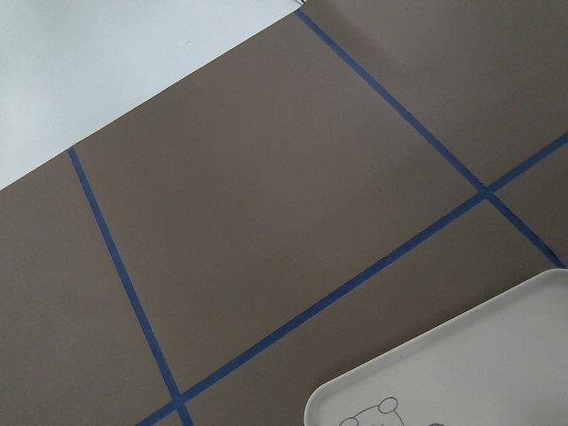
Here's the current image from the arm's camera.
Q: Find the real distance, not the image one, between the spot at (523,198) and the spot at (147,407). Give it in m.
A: Close to 0.459 metres.
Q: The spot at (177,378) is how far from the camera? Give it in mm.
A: The camera is 439 millimetres from the spot at (177,378).
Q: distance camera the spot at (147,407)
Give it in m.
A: 0.432 metres or so.
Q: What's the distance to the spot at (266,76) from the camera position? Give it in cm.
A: About 58.9 centimetres from the camera.
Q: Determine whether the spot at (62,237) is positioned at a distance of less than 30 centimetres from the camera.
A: No.
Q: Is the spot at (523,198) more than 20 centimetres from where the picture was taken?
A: Yes.
